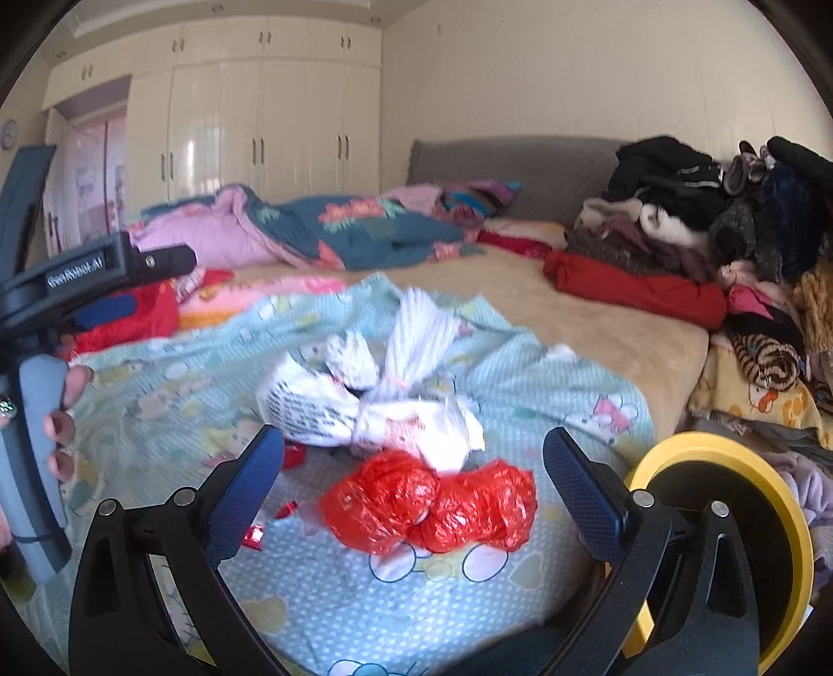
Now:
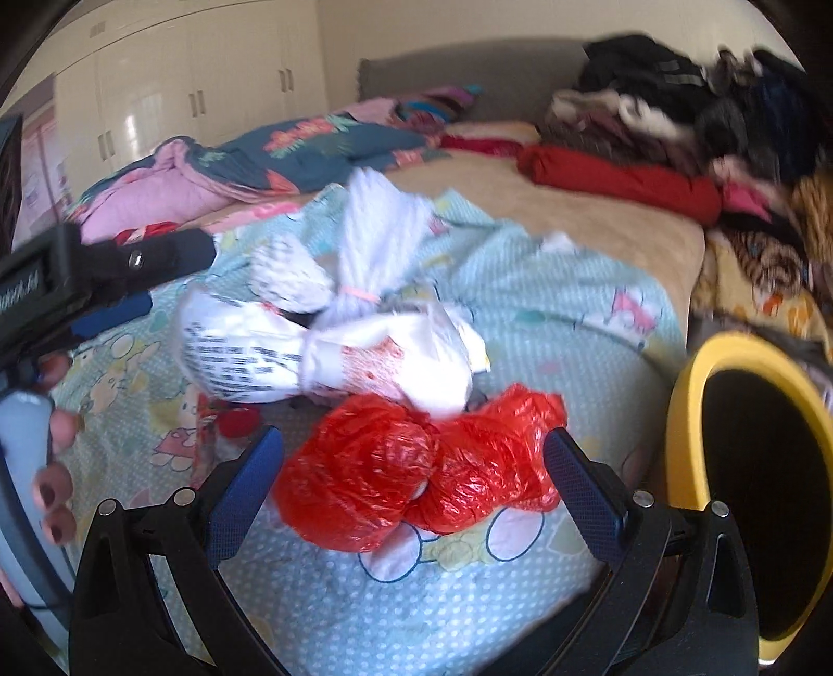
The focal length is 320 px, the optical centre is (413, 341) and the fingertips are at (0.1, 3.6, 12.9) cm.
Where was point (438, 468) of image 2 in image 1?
[437, 502]
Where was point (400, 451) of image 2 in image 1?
[415, 486]
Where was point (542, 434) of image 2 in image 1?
[511, 492]
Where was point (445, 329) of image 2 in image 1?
[455, 415]
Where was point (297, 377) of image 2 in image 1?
[351, 432]
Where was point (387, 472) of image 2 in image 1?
[404, 499]
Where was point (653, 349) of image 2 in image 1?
[622, 445]
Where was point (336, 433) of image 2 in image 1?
[375, 470]
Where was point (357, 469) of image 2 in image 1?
[385, 494]
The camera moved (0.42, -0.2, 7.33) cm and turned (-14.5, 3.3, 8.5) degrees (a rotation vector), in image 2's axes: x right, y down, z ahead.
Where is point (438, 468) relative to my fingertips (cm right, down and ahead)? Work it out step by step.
Same point in image 1: (437, 502)
Lens distortion: too large to triangulate
Depth by eye ≈ 11.5 cm
Right of the camera ≈ 0.9 cm
Down from the camera ≈ 4.8 cm
From the fingertips = (right, down, depth) - fingertips = (0.9, 4.8, 11.5) - (0.1, 3.6, 12.9) = (0.8, 1.2, -1.4) cm
Is that point where the fingertips would close? yes
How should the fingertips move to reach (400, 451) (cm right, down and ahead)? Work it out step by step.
Same point in image 1: (415, 486)
Lens distortion: too large to triangulate
Depth by eye ≈ 11.2 cm
Right of the camera ≈ -0.5 cm
Down from the camera ≈ 4.0 cm
From the fingertips = (right, down, depth) - fingertips = (-0.5, 4.0, 11.2) - (0.1, 3.6, 12.9) = (-0.6, 0.4, -1.7) cm
Is that point where the fingertips would close? yes
